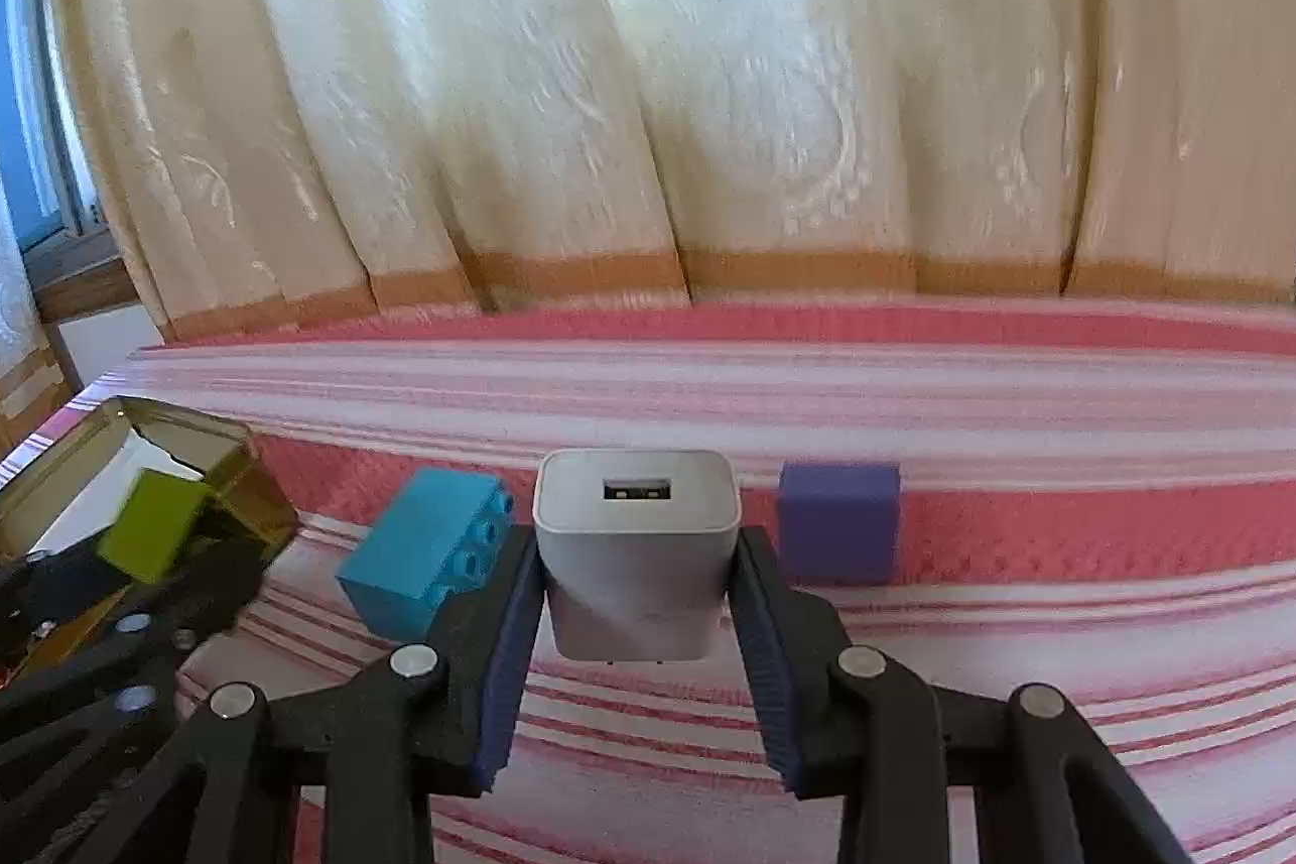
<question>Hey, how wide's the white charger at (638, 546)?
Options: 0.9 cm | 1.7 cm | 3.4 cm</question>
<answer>3.4 cm</answer>
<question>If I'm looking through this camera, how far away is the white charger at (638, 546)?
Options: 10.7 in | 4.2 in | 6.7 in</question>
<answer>4.2 in</answer>
